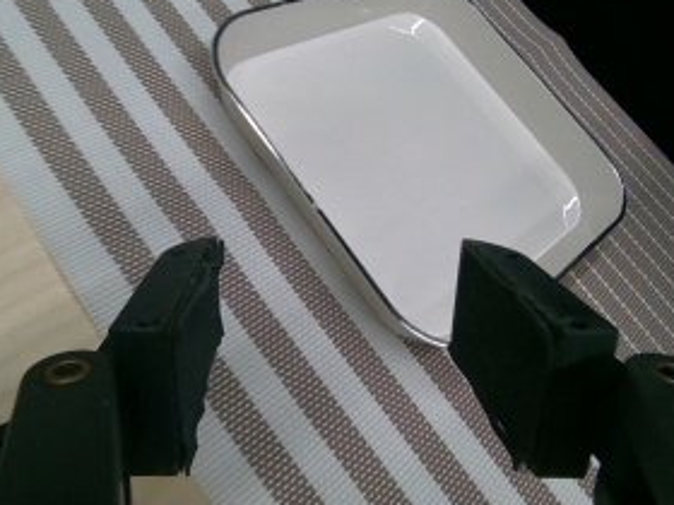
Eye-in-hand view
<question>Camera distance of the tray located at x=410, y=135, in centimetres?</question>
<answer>Roughly 23.3 cm.</answer>
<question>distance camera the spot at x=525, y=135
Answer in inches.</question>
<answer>Estimated at 10.4 in.</answer>
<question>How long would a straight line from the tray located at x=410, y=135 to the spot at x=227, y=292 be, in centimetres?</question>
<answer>Around 11.4 cm, point to point.</answer>
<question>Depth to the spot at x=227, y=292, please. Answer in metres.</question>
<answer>Around 0.168 m.</answer>
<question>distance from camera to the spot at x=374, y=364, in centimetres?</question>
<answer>Estimated at 17.8 cm.</answer>
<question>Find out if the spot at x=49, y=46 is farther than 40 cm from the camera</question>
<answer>no</answer>
